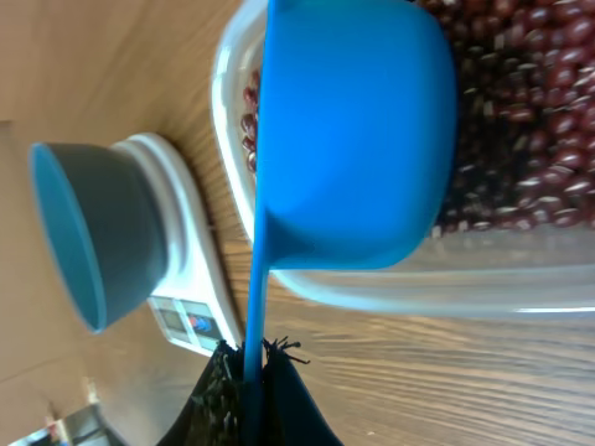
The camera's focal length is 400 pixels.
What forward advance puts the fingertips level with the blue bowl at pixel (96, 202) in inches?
7
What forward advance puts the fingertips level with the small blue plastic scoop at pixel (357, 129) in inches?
1
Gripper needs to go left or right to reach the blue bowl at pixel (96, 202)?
left
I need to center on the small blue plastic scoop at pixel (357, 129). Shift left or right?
right
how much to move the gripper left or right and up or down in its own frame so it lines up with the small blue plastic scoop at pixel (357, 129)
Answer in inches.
right 1 / up 2
